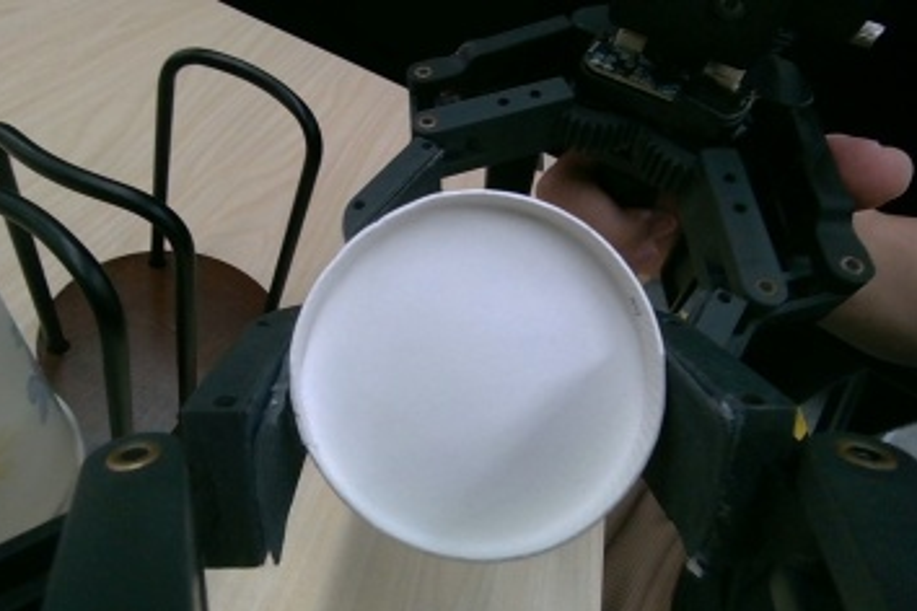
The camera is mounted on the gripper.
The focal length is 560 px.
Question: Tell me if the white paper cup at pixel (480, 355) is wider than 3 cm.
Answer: yes

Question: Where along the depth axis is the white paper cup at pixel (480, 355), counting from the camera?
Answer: ~8.2 cm

